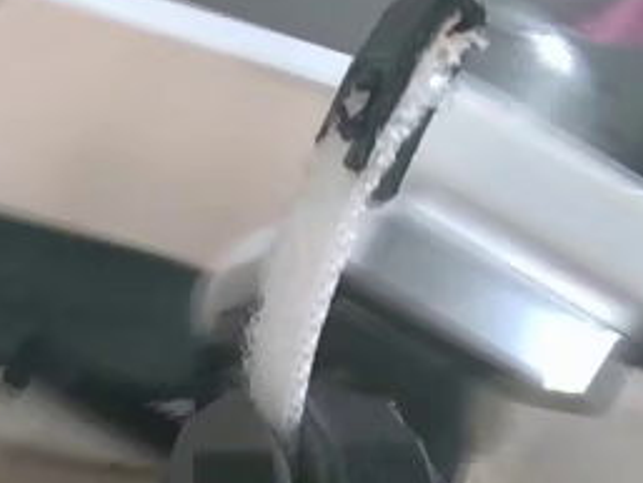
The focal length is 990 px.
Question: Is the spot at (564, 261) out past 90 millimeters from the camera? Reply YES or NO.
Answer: YES

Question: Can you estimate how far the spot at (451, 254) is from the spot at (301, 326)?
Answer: 49 millimeters

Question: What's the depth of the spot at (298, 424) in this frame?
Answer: 79 millimeters

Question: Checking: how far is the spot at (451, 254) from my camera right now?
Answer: 129 millimeters

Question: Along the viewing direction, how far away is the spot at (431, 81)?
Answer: 89 millimeters

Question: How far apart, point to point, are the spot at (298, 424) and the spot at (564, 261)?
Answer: 64 millimeters

